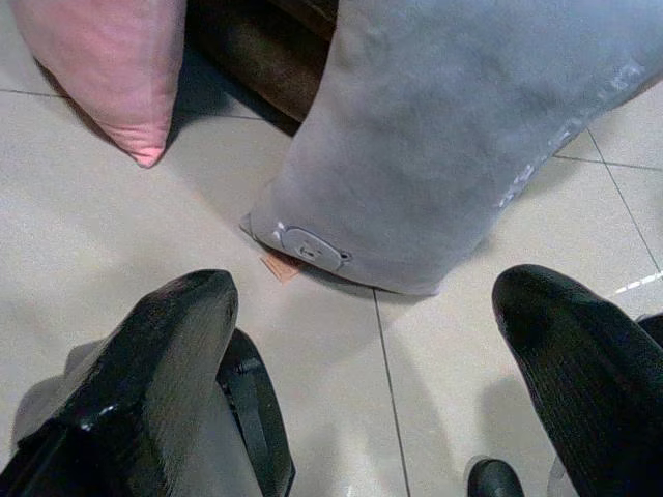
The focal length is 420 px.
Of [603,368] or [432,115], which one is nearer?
[603,368]

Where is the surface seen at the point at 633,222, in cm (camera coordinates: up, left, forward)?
(5.3, -56.7, 81.0)

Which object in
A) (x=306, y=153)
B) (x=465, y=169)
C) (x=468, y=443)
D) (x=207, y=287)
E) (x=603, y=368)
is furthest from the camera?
(x=468, y=443)

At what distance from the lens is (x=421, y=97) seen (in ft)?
0.999

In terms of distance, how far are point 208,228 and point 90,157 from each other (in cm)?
17.1

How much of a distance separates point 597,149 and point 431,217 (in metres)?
0.701

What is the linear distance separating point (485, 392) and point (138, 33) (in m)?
0.571

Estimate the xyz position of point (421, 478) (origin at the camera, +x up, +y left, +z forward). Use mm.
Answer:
(-261, -97, 484)

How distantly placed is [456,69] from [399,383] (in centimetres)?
37.4

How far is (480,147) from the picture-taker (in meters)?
0.316

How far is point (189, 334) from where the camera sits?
0.073 metres

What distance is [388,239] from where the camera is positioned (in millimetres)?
419

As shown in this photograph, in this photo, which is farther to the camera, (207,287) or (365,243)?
(365,243)

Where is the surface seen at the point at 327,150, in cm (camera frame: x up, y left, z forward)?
(8.9, 0.7, 38.4)

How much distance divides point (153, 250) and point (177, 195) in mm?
82

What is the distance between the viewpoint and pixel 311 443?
18.33 inches

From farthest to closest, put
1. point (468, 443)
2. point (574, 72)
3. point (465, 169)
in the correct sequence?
point (468, 443) > point (465, 169) > point (574, 72)

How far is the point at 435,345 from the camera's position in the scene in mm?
562

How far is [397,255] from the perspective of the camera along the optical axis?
1.447 feet

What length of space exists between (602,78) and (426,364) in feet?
1.234

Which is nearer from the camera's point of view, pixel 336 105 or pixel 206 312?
pixel 206 312

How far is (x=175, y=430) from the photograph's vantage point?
68mm

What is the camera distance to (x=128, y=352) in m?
0.063
